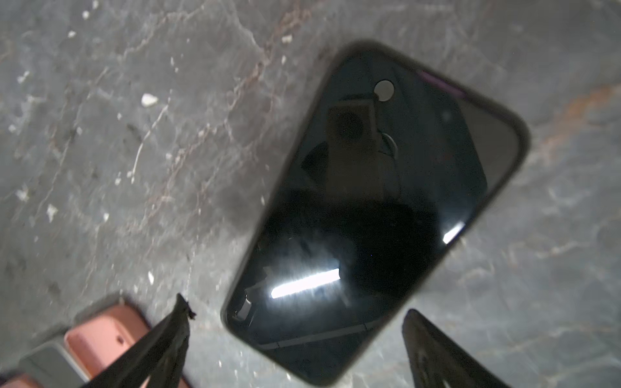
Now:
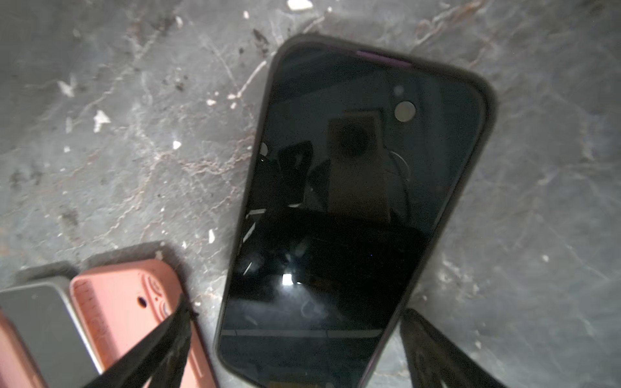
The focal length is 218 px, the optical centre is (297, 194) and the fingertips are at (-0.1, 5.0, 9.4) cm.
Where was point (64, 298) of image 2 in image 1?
[64, 351]
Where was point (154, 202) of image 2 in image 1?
[106, 261]
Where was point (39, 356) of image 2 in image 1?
out of view
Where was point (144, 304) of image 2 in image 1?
[121, 342]
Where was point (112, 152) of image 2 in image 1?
[66, 233]
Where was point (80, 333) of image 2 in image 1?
[83, 375]
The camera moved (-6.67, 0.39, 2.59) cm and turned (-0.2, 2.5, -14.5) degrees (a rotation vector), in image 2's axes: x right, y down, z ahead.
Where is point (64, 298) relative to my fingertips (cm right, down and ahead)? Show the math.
Match in image 1: (64, 351)
Lens distortion: small
Corrected for the turn = (64, 351) rotated by (0.2, -2.5, 14.5) degrees = (9, 290)
Parallax in x = 9 - 64 = -55 px
Pixels from centre = 9 - 297 = -288 px
Depth = (focal length · move right - pixels from centre · move ahead) / parallax = (218 · (-6.67) - (-288) · 2.59) / (-55) = (-1454.06 - (-745.92)) / (-55) = -708.14 / (-55) = 12.9 cm
Right of the camera ≈ -13.8 cm
Down from the camera ≈ 5.8 cm
Offset = (right, down, depth) - fingertips = (-13.8, 5.8, 12.9) - (-0.1, 5.0, 9.4) = (-13.7, 0.8, 3.5) cm
Is that point where the fingertips would close? no
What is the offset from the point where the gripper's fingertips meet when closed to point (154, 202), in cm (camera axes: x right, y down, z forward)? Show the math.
Match in image 1: (106, 261)
Lens distortion: small
Corrected for the turn = (106, 261) rotated by (0.2, -2.5, 14.5) degrees = (77, 210)
Parallax in x = 77 - 154 = -77 px
Pixels from centre = 77 - 297 = -220 px
Depth = (focal length · move right - pixels from centre · move ahead) / parallax = (218 · (-6.67) - (-220) · 2.59) / (-77) = (-1454.06 - (-569.8)) / (-77) = -884.26 / (-77) = 11.5 cm
Right of the camera = (x - centre x) · depth / focal length = (154 - 297) · 11.5 / 218 = -7.5 cm
Down from the camera = (y - centre y) · depth / focal length = (202 - 194) · 11.5 / 218 = 0.4 cm
Offset = (right, down, depth) - fingertips = (-7.5, 0.4, 11.5) - (-0.1, 5.0, 9.4) = (-7.4, -4.6, 2.1) cm
Is that point where the fingertips would close? no
